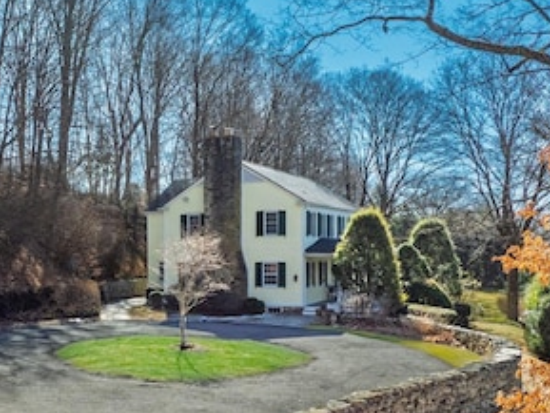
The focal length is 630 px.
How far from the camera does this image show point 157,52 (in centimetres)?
3717

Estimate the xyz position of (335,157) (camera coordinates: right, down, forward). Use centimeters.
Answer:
(408, -342, 4845)

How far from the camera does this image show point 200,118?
40162 millimetres

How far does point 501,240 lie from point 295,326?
15.8 m

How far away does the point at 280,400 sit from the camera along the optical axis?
12.5m

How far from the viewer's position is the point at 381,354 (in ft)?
58.6

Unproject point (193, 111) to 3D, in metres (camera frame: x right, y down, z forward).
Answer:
(-5.31, -5.95, 40.79)

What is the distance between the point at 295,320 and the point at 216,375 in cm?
1167

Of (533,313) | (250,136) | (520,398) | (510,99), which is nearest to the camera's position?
(520,398)

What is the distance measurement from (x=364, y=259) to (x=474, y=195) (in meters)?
16.5

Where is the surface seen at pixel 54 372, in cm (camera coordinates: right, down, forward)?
(-519, 390, 1406)

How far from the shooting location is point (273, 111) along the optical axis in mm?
42769

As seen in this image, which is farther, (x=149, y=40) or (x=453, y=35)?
(x=149, y=40)

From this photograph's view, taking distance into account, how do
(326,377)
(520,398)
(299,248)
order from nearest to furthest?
(520,398), (326,377), (299,248)

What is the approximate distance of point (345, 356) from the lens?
17490 millimetres

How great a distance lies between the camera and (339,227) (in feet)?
112

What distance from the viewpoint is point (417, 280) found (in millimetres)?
27511

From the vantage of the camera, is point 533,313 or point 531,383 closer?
point 531,383

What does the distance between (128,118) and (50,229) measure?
13710mm

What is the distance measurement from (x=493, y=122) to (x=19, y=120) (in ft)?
76.4

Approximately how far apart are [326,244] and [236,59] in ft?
50.6

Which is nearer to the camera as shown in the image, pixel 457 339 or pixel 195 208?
pixel 457 339

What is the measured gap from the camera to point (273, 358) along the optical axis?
16.8 metres
